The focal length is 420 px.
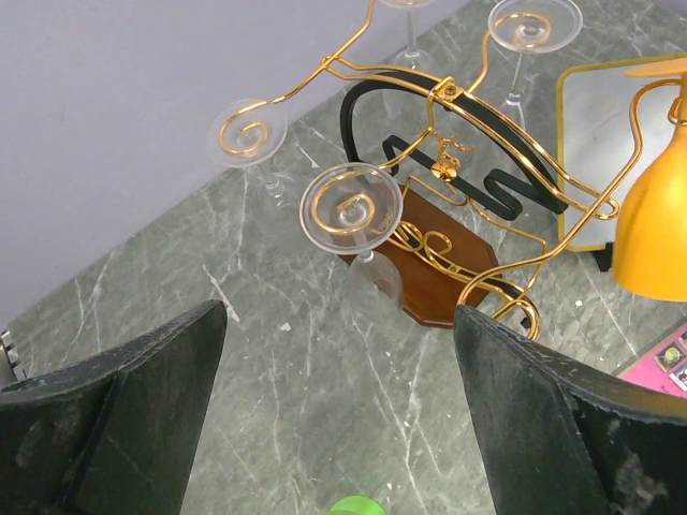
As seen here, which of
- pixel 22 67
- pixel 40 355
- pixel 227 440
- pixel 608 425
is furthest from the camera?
pixel 40 355

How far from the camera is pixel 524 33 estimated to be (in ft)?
1.092

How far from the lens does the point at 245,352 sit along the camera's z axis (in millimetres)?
540

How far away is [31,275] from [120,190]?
0.174 meters

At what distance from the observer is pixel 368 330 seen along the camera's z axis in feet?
1.735

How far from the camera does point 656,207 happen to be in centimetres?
31.1

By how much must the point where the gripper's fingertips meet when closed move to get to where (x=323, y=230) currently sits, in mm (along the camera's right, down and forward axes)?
(-14, -39, 140)

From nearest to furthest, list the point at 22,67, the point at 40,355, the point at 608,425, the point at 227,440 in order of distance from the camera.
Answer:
the point at 608,425, the point at 22,67, the point at 227,440, the point at 40,355

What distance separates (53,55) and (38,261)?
0.942 ft

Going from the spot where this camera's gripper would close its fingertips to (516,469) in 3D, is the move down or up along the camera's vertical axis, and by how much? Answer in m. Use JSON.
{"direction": "down", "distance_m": 0.029}

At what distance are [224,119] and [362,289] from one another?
0.285m

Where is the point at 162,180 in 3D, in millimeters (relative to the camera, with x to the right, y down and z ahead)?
(-258, -114, 600)

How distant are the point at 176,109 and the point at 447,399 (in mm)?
489

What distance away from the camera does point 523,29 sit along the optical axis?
0.335 m

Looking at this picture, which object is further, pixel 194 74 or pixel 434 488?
pixel 194 74

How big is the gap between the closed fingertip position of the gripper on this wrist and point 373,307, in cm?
39.5

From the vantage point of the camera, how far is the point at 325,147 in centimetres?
65.1

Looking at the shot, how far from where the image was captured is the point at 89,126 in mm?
480

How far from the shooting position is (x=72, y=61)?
42.3 cm

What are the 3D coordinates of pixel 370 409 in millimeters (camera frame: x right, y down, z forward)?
(33, 175, 491)

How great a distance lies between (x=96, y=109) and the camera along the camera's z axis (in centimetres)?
47.2

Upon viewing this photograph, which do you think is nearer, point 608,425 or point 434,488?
point 608,425

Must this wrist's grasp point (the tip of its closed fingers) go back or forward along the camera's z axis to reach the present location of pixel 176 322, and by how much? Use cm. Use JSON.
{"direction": "back", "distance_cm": 2.9}

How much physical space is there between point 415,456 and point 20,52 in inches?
22.46

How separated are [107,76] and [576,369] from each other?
527 mm

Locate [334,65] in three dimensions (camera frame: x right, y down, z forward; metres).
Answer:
(-0.012, -0.297, 0.639)

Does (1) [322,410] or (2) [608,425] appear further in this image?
(1) [322,410]
